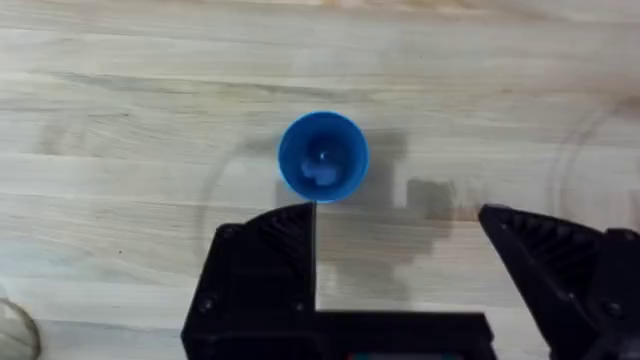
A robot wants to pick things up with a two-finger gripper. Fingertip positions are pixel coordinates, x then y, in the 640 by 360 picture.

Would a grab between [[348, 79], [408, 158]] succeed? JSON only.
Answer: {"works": false, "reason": "misses"}

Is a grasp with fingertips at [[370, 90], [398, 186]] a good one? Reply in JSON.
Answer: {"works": false, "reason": "misses"}

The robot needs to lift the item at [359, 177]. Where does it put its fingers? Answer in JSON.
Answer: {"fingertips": [[306, 111], [364, 190]]}

